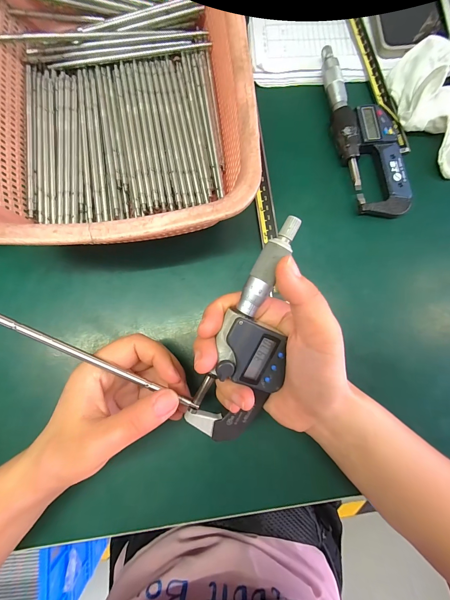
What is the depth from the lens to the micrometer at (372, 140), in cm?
26.6
